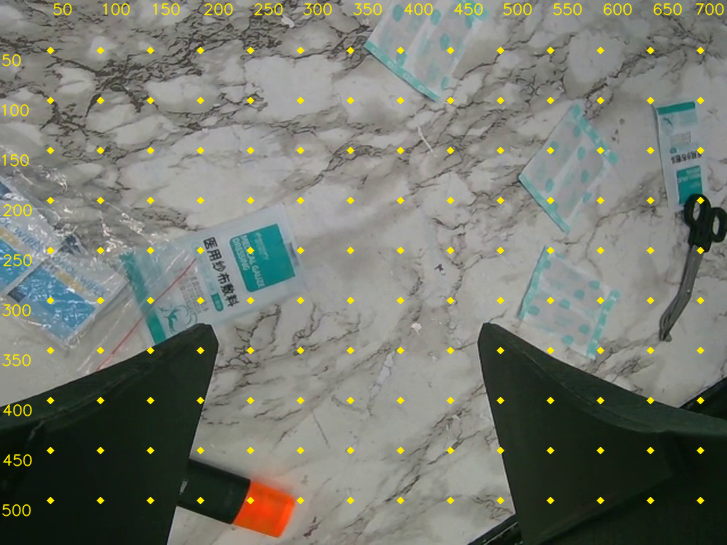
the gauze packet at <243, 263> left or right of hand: left
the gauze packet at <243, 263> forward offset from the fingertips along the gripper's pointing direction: 10 cm
